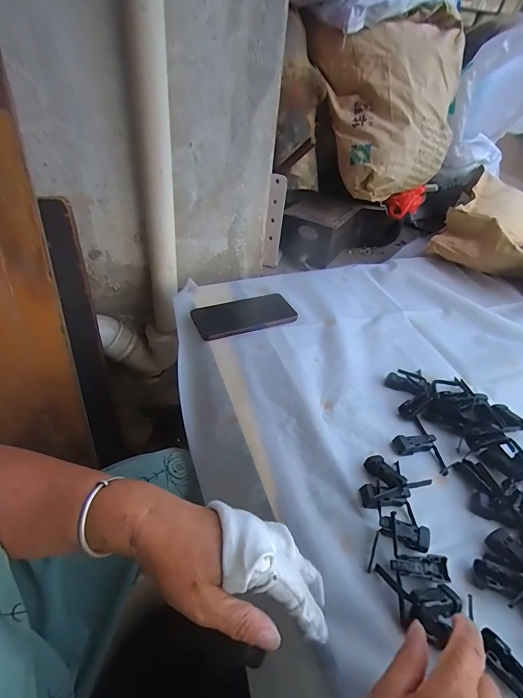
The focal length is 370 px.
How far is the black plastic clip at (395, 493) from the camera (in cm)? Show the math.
Edges: (359, 488), (431, 483)
True size across the view ≈ 7.5 cm
Size in pixels = sqrt((431 - 359)^2 + (488 - 483)^2) = 72 px
Depth = focal length * true size / size in pixels = 370 * 7.5 / 72 = 38.5 cm
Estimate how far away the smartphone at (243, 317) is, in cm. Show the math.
Edges: (195, 327), (292, 308)
True size across the view ≈ 16.4 cm
Size in pixels = sqrt((292 - 195)^2 + (327 - 308)^2) = 99 px
Depth = focal length * true size / size in pixels = 370 * 16.4 / 99 = 61.3 cm
